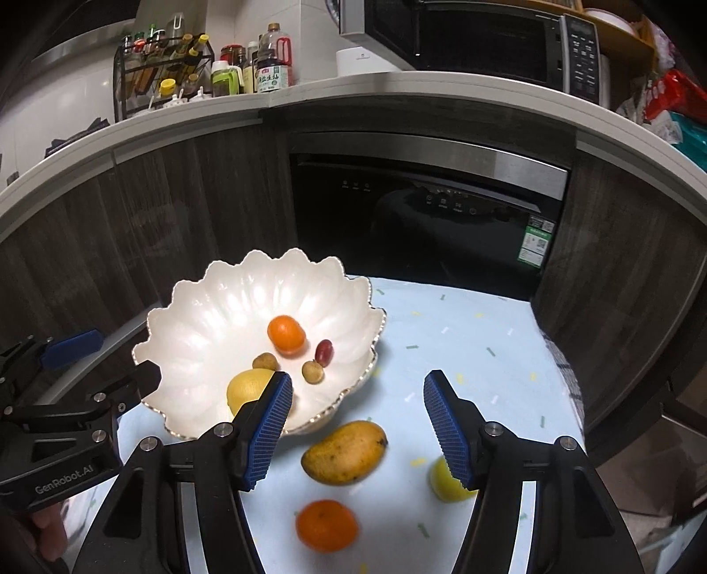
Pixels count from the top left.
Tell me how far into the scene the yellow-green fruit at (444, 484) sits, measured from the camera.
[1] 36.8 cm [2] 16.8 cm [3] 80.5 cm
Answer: [2] 16.8 cm
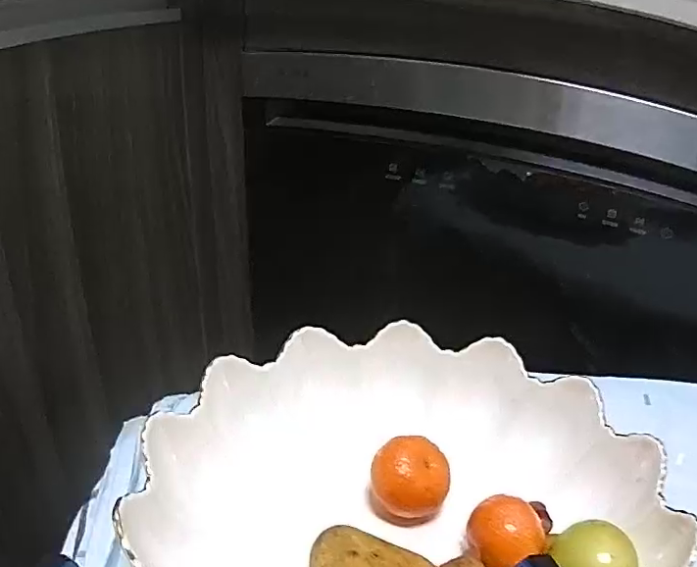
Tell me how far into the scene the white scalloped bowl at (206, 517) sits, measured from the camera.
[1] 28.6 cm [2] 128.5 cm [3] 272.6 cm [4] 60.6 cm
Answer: [1] 28.6 cm
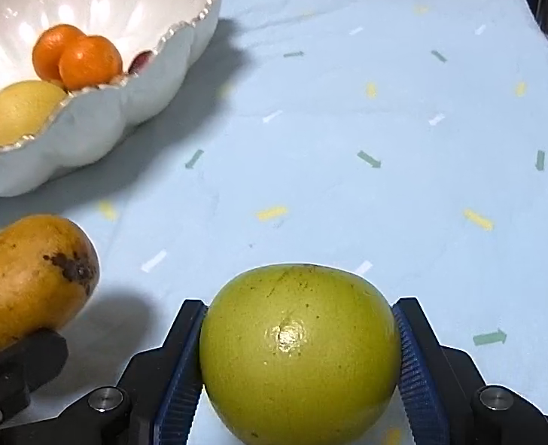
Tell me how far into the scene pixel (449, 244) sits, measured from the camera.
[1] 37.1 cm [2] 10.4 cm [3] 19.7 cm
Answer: [3] 19.7 cm
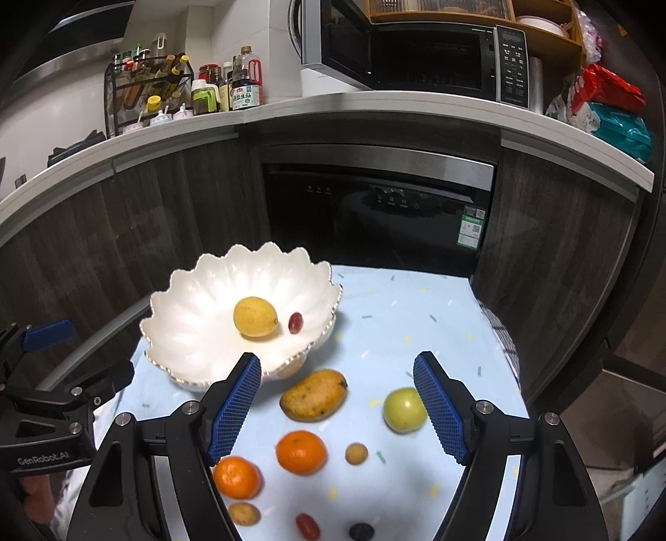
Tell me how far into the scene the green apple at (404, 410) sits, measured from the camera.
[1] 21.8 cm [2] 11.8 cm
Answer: [1] 21.8 cm
